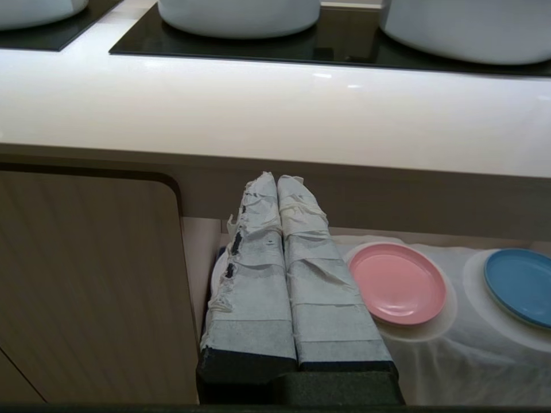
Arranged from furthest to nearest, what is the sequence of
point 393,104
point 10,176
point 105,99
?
1. point 393,104
2. point 105,99
3. point 10,176

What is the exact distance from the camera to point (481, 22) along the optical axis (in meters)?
0.598

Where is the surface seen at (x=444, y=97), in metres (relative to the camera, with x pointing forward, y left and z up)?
(0.558, -0.241, 0.156)

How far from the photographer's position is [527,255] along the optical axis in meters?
0.897

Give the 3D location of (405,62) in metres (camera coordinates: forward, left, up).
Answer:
(0.653, -0.218, 0.244)

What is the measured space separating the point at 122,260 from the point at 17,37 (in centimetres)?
47.4

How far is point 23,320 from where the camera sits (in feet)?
2.078

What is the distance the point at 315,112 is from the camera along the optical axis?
0.497 m

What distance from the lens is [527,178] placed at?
42.6 cm

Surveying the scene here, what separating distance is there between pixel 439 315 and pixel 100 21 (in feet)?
2.980

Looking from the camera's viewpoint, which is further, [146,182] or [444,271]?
[444,271]

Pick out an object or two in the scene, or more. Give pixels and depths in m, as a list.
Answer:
- pink plate (396, 284): 0.823 m
- blue plate (540, 287): 0.849 m
- smooth cabinet door (27, 281): 0.556 m

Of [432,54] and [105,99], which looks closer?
[105,99]

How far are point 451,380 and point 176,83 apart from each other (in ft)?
2.497

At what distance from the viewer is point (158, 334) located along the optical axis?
0.649 m

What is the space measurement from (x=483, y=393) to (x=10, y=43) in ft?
3.692

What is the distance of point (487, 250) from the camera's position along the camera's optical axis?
2.999ft

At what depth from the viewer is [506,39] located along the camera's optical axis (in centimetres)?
60.9
